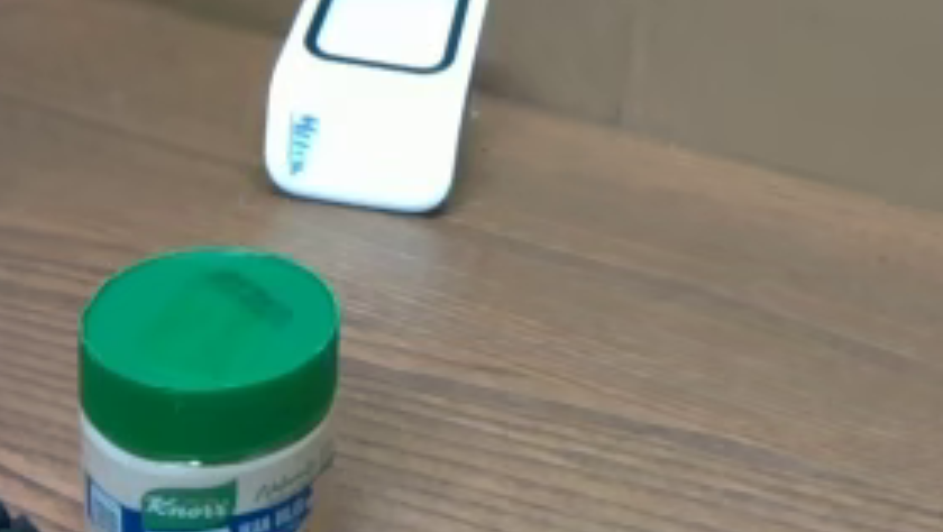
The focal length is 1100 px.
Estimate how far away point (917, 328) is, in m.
0.503
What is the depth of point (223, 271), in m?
0.295
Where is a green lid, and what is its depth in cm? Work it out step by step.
Location: (207, 355)
Edge pixels: (82, 356), (335, 356)
Span in the image = 335 − 82 = 253 px
Actual span ≈ 5.9 cm
Distance = focal length × actual span ÷ span in the image = 1100 × 5.9 ÷ 253 = 25.7 cm
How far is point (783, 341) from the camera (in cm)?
47.6
